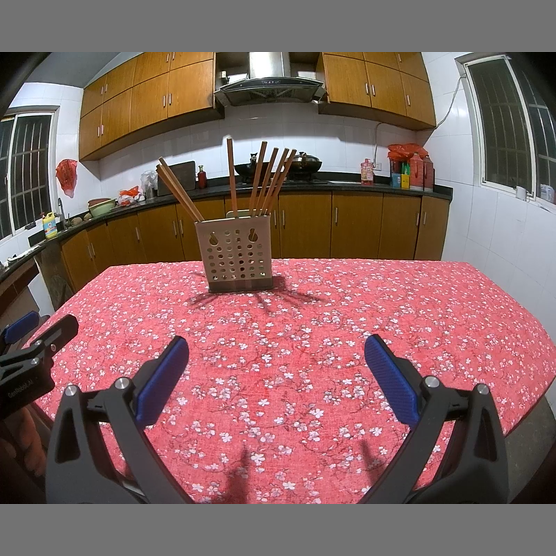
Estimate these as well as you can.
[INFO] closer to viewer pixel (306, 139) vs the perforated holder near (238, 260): the perforated holder near (238, 260)
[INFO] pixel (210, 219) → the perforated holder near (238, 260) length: 121.4 centimetres
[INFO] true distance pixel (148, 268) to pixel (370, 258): 156.7 centimetres
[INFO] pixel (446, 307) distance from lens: 31.7 centimetres
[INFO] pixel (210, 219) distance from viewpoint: 145.3 centimetres
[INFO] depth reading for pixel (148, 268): 53.5 centimetres
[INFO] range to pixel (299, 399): 20.2 centimetres
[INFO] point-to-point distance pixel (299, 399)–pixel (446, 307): 33.4 centimetres
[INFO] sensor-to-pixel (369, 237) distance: 153.8 centimetres
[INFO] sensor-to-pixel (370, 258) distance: 161.7 centimetres
